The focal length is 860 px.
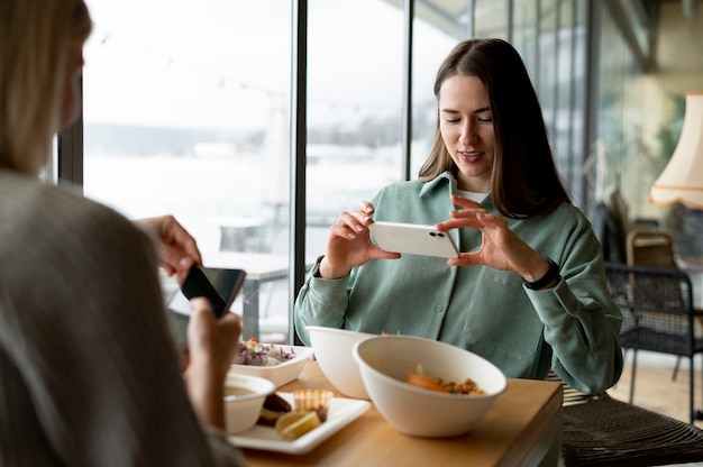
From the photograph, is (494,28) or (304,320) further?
(494,28)

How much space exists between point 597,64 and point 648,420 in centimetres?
711

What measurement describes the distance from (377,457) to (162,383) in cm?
51

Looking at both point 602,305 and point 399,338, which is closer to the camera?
point 399,338

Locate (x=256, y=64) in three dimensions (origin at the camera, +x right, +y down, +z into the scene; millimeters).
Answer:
(-277, -494, 2523)

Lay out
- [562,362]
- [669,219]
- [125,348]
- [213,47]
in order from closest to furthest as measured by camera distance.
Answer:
[125,348] < [562,362] < [213,47] < [669,219]

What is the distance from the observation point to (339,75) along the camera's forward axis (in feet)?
9.77

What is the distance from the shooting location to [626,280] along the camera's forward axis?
438cm

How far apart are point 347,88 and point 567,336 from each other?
1.59 meters

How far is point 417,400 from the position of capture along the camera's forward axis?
121 cm

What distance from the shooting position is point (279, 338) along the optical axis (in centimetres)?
277

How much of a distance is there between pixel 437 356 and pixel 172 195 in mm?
1026

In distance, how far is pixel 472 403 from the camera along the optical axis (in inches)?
48.2

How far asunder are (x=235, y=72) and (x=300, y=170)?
0.38 m

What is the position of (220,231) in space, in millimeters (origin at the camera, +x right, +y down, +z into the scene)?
(-364, -5, 2404)

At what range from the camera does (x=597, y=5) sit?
8.49m

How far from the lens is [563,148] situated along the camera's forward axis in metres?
7.29

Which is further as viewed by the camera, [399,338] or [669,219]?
[669,219]

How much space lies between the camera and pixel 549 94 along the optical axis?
666cm

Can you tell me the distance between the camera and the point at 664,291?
13.8 ft

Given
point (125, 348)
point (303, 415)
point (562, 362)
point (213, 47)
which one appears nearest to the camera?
point (125, 348)

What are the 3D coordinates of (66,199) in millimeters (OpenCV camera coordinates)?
(-252, -30, 765)

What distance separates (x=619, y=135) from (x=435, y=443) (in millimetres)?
10872
